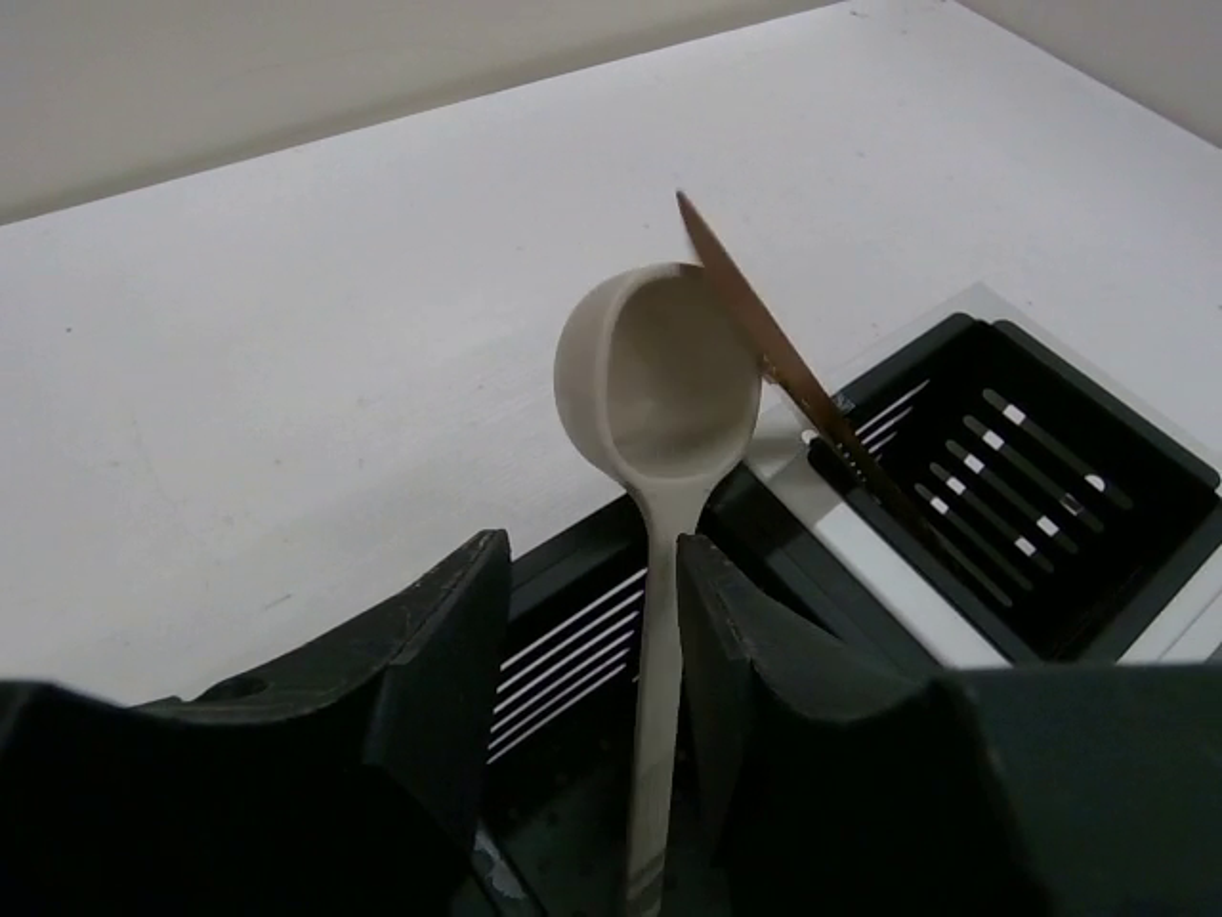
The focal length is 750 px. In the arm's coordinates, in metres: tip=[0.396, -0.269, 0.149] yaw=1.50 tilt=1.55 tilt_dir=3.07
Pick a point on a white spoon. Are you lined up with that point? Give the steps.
White spoon: pixel (655, 367)
Spot straight below the gripper: (583, 583)
Gap right in the picture ≈ 0.012 m
Gap up in the picture ≈ 0.036 m
Picture right, in the arm's axes = (cos(yaw), sin(yaw)) = (cos(1.50), sin(1.50)) = (0.071, 0.997)
Picture up, in the arm's axes = (-sin(yaw), cos(yaw)) = (-0.997, 0.071)
Move = gap right × picture right + gap up × picture up = 0.012 × (0.071, 0.997) + 0.036 × (-0.997, 0.071) = (-0.035, 0.015) m
Target = tip + move = (0.396, -0.269) + (-0.035, 0.015) = (0.361, -0.254) m
Distance to move = √((-0.035)² + 0.015²) = 0.038 m
Lined up (within 0.02 m)? 0.038 ≥ 0.02, so no
